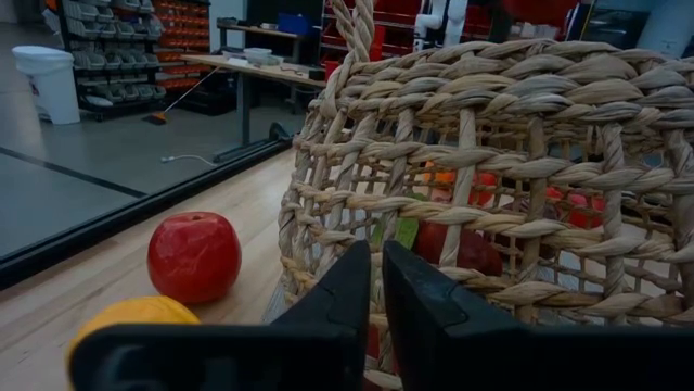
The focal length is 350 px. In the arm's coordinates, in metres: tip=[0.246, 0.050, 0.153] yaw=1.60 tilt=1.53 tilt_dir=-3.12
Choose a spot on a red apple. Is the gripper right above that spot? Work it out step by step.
Red apple: at (193, 254)
Spot straight below the gripper: below the picture
Error right in the picture ≈ -0.128 m
Error up in the picture ≈ 0.162 m
Picture right, in the arm's axes = (cos(yaw), sin(yaw)) = (cos(1.60), sin(1.60)) = (-0.029, 1.000)
Picture up, in the arm's axes = (-sin(yaw), cos(yaw)) = (-1.000, -0.029)
Move = error right · picture right + error up · picture up = -0.128 · (-0.029, 1.000) + 0.162 · (-1.000, -0.029) = (-0.158, -0.133) m
Target = tip + move = (0.246, 0.050) + (-0.158, -0.133) = (0.088, -0.083) m
Length of the move = √((-0.158)² + (-0.133)²) = 0.207 m
Lined up (within 0.02 m)? 0.207 ≥ 0.02, so no
